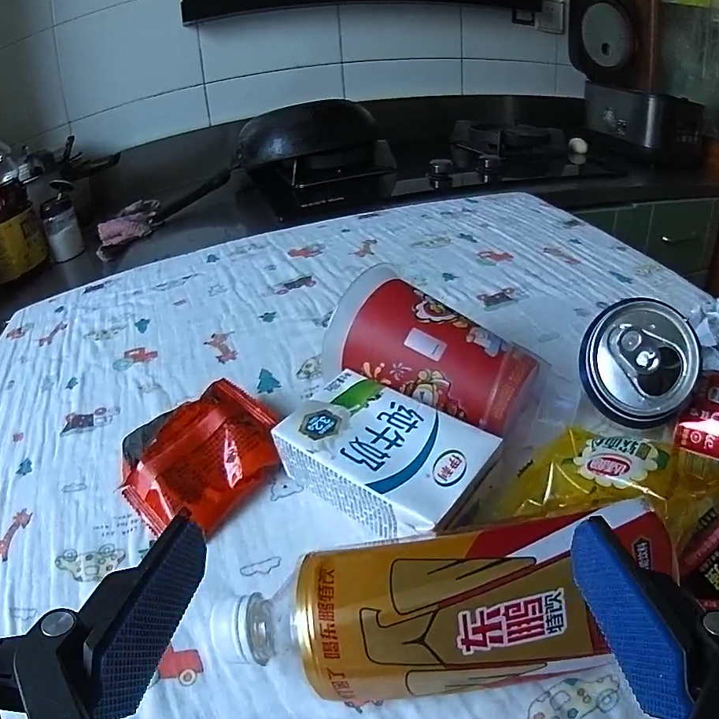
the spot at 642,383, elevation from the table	84mm
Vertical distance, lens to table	218mm
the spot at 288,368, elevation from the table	0mm
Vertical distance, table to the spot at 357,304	78mm
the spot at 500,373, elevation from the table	57mm
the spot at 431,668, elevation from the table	50mm
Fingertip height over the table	109mm
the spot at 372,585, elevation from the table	65mm
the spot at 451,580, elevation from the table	68mm
